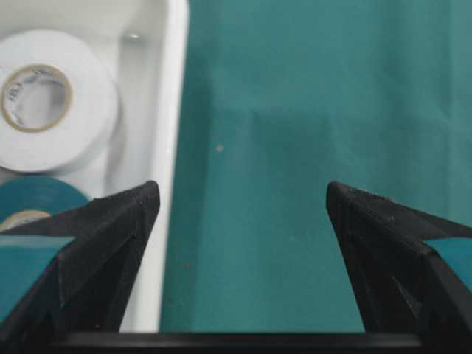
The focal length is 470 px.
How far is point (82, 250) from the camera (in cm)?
10.6
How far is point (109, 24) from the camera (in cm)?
26.3
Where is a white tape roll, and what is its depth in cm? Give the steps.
Position in the image: (60, 99)
Edges: (59, 32), (59, 167)
Size in pixels = 167 - 32 = 135 px
Actual size ≈ 7.2 cm
Depth = focal length * actual size / size in pixels = 470 * 7.2 / 135 = 25.1 cm
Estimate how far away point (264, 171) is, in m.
0.256
